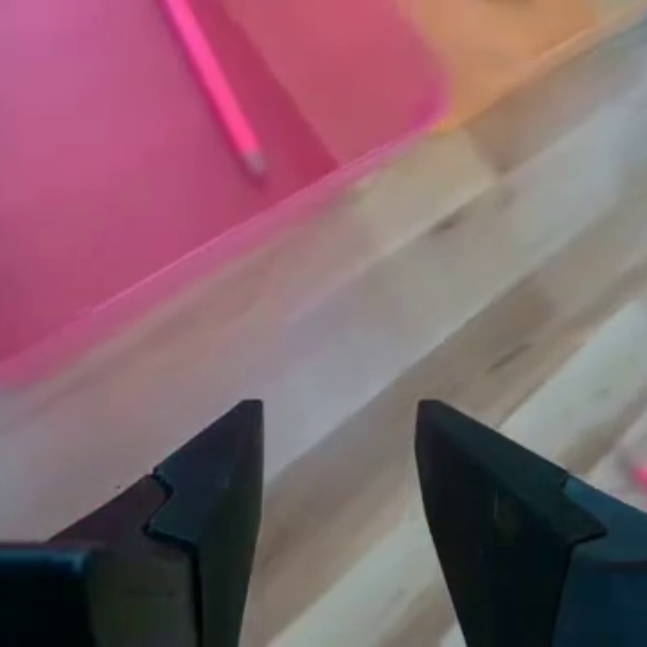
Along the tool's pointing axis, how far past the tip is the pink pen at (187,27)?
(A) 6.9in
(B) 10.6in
A

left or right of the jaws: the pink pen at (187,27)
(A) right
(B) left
B

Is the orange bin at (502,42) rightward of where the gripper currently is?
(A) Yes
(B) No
A

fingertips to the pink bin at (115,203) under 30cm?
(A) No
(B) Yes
B

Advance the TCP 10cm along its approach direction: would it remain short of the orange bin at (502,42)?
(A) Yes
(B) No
A

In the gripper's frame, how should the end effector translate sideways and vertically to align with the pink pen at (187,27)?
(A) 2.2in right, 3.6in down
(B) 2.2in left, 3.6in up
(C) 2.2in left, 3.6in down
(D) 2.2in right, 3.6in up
B

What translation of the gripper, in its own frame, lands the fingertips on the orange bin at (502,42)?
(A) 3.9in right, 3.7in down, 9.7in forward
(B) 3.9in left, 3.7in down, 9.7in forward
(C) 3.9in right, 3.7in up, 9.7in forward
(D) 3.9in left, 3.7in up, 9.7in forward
C

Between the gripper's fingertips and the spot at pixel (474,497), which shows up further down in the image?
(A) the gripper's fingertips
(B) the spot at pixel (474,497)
B

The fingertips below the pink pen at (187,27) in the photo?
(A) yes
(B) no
A

